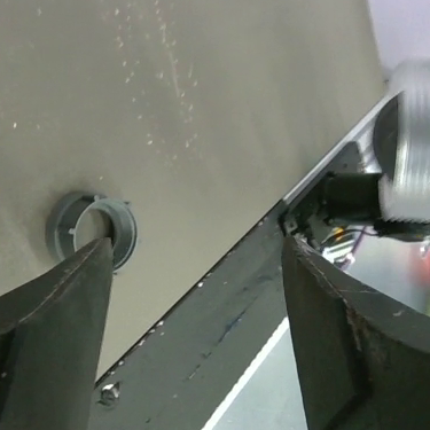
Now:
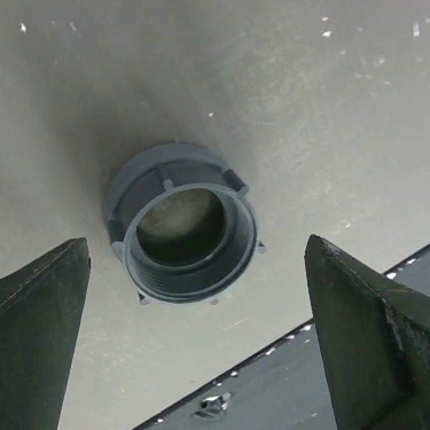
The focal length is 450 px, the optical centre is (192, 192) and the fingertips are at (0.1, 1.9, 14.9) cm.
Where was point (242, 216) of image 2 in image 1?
[126, 221]
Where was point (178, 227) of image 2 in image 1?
[89, 233]
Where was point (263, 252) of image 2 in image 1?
[140, 244]
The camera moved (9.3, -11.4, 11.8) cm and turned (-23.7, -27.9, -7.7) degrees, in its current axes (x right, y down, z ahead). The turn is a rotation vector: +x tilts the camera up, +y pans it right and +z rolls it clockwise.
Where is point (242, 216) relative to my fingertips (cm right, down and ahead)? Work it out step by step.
In image 1: (126, 221)
Lens distortion: small
With the camera's turn undone = (126, 221) rotated by (23.7, 27.9, 7.7) degrees = (368, 27)
Shift in y = 27 - 216 = -189 px
Pixels from centre = 27 - 192 = -165 px
Depth = (focal length * move down - pixels from centre * move ahead) / shift = (450 * (-11.4) - (-165) * 11.8) / (-189) = (-5130 - (-1947)) / (-189) = -3183 / (-189) = 16.8 cm
Right of the camera = (x - centre x) * depth / focal length = (242 - 192) * 16.8 / 450 = 1.9 cm
Down from the camera = (y - centre y) * depth / focal length = (216 - 192) * 16.8 / 450 = 0.9 cm
From the fingertips = (right, down, depth) - fingertips = (1.9, 0.9, 16.8) - (0.1, 1.9, 14.9) = (1.8, -1.0, 1.9) cm
Between the fingers? no
